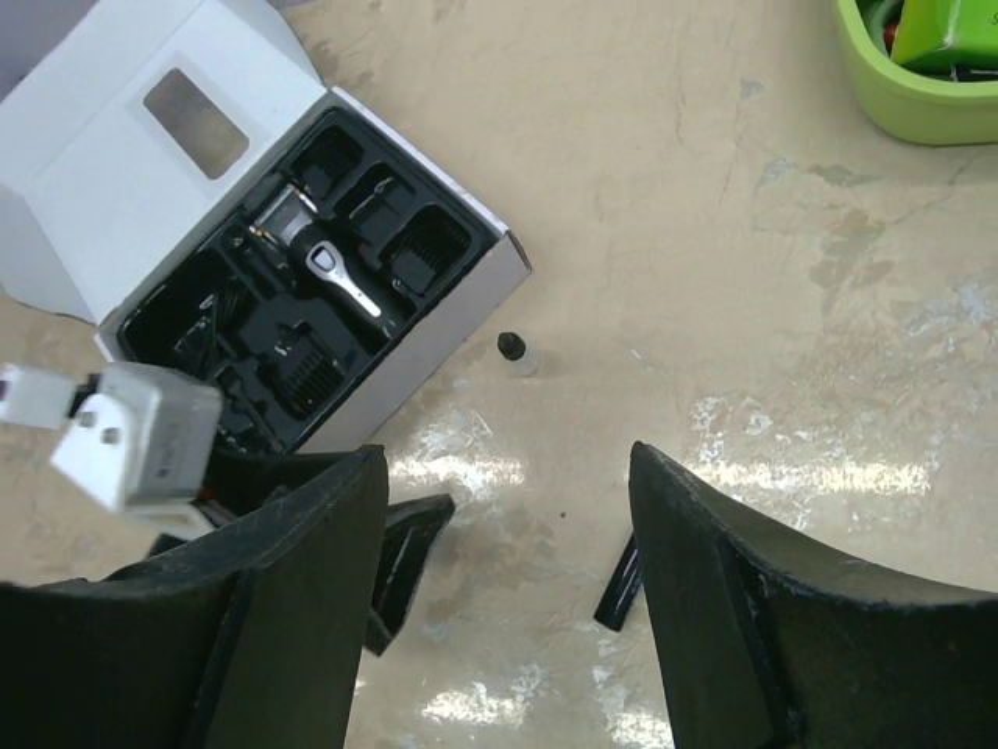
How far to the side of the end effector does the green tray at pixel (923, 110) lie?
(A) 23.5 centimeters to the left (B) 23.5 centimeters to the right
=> (B)
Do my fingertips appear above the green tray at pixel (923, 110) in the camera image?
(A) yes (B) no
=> (B)
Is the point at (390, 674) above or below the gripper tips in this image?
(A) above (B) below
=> (B)
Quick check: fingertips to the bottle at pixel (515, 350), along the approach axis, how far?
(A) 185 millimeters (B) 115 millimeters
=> (A)
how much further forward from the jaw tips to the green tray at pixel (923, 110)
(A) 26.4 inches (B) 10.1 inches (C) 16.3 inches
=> (B)
